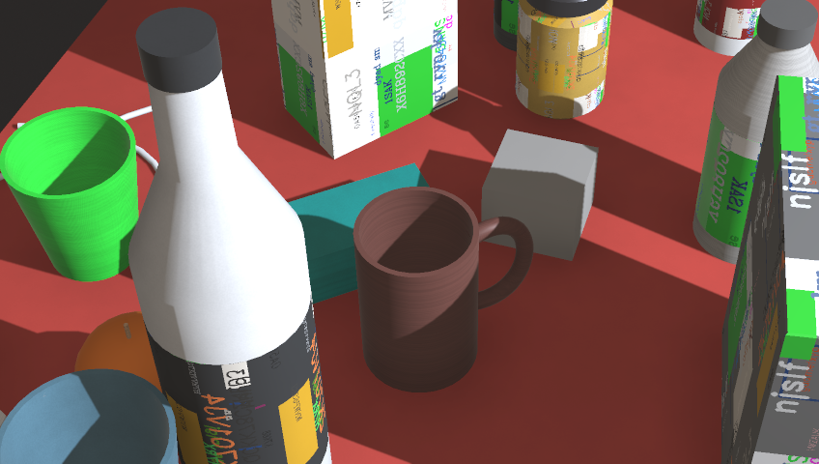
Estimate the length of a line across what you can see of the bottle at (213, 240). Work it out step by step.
Actual size ≈ 7.4 cm
Opposite edges: (128, 251), (303, 229)
Size in pixels = √((303 − 128)² + (251 − 229)²) = 176 px
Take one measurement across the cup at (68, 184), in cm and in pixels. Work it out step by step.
Actual size ≈ 10.2 cm
Opposite edges: (66, 108), (72, 278)
Size in pixels = √((72 − 66)² + (278 − 108)²) = 170 px
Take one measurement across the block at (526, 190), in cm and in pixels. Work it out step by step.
Actual size ≈ 6.9 cm
Opposite edges: (485, 181), (591, 205)
Size in pixels = √((591 − 485)² + (205 − 181)²) = 109 px
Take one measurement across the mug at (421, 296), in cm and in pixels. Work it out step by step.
Actual size ≈ 11.5 cm
Opposite edges: (387, 384), (460, 199)
Size in pixels = √((460 − 387)² + (384 − 199)²) = 199 px
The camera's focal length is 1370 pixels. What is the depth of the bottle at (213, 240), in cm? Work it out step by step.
Distance from the camera = focal length × actual size / size in pixels = 1370 × 7.4 / 176 = 57.6 cm
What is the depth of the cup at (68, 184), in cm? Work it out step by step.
Distance from the camera = focal length × actual size / size in pixels = 1370 × 10.2 / 170 = 82.2 cm
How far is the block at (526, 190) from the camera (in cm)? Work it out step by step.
Distance from the camera = focal length × actual size / size in pixels = 1370 × 6.9 / 109 = 86.7 cm
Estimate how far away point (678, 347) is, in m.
0.783
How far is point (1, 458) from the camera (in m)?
0.613
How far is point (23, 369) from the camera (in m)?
0.785
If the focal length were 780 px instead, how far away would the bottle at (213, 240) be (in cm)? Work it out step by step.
Distance from the camera = focal length × actual size / size in pixels = 780 × 7.4 / 176 = 32.8 cm
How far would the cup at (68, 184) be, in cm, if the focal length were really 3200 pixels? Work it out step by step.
Distance from the camera = focal length × actual size / size in pixels = 3200 × 10.2 / 170 = 192.0 cm
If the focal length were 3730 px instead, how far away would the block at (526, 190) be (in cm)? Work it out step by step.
Distance from the camera = focal length × actual size / size in pixels = 3730 × 6.9 / 109 = 236.1 cm
